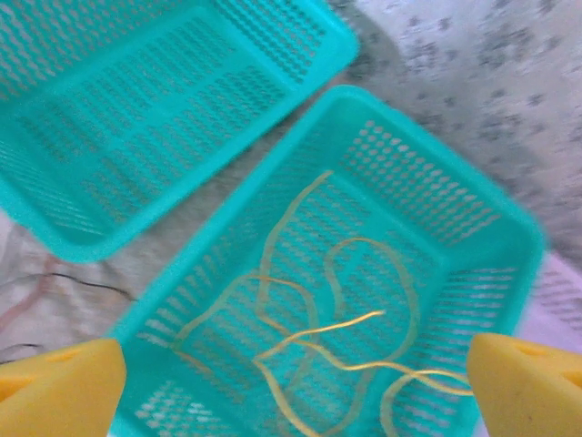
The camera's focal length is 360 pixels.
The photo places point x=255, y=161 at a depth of 41.6 cm.
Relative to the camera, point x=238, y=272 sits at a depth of 37.1 cm.
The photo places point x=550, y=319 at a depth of 42.1 cm.
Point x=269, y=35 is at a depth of 43.1 cm.
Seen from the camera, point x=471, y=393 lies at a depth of 27.1 cm.
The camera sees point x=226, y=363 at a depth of 34.1 cm.
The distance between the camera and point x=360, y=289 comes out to 39.1 cm.
